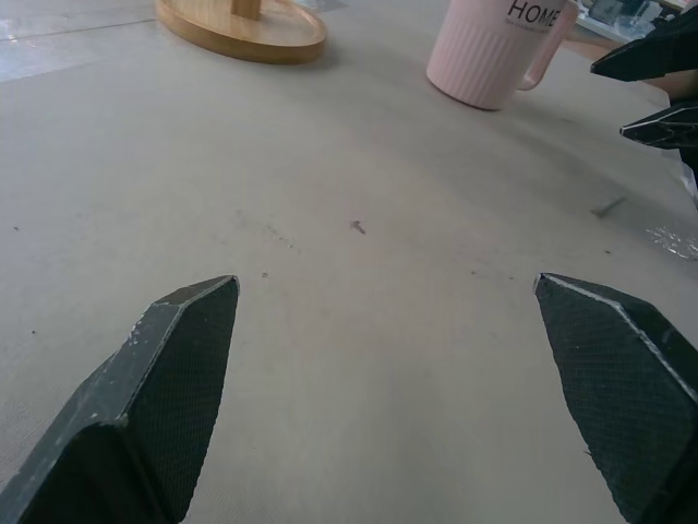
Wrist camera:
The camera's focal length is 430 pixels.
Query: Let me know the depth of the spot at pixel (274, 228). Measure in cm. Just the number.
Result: 18.9
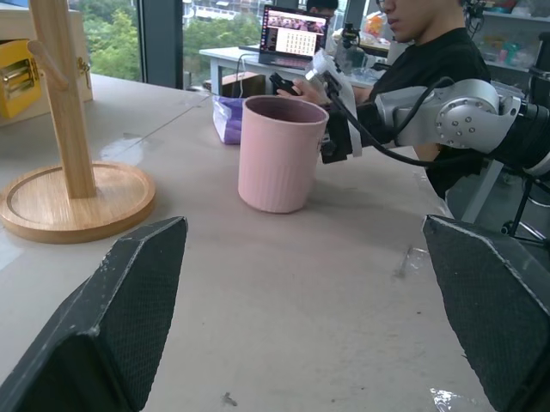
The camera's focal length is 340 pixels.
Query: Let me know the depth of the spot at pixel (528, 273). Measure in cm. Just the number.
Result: 6.3
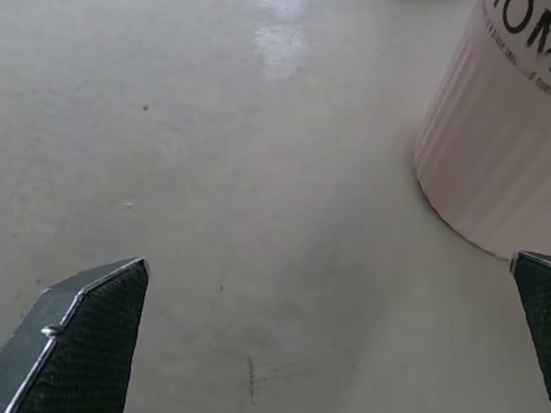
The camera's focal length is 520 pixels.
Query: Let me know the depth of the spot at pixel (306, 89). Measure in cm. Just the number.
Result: 20.7
